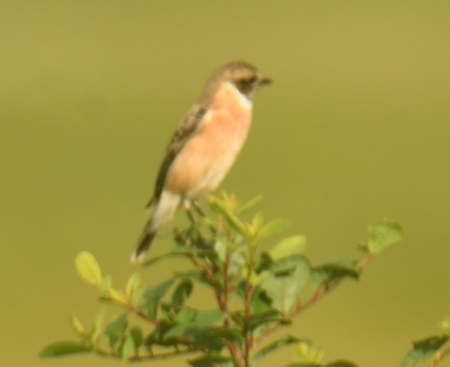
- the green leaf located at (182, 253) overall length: 3.9 cm
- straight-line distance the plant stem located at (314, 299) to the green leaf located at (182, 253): 8.3 cm
